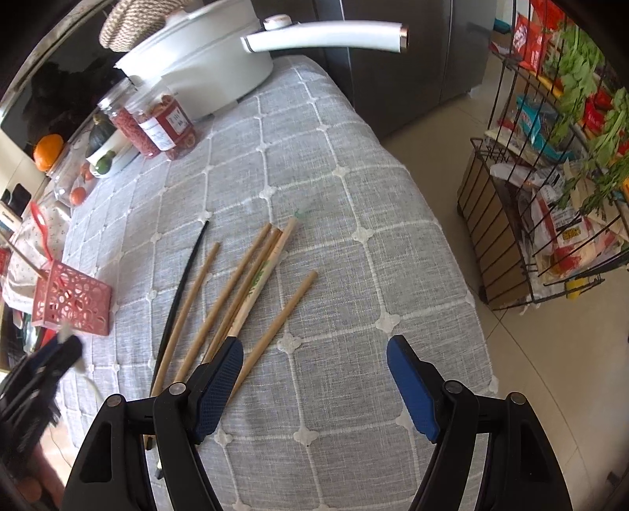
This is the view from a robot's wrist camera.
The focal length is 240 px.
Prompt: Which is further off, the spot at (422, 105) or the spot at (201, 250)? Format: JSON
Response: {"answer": "spot at (422, 105)"}

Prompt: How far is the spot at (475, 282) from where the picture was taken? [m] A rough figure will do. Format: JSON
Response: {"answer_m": 0.44}

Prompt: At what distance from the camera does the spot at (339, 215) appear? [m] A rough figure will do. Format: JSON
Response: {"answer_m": 0.20}

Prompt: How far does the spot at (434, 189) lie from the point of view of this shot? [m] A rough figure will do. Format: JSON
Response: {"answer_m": 0.52}

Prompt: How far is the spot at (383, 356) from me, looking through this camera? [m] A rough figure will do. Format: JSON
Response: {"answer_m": 0.15}

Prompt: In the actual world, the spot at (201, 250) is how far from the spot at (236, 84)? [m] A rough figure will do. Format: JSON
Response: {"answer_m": 0.25}

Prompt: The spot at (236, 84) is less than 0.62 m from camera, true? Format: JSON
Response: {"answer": true}

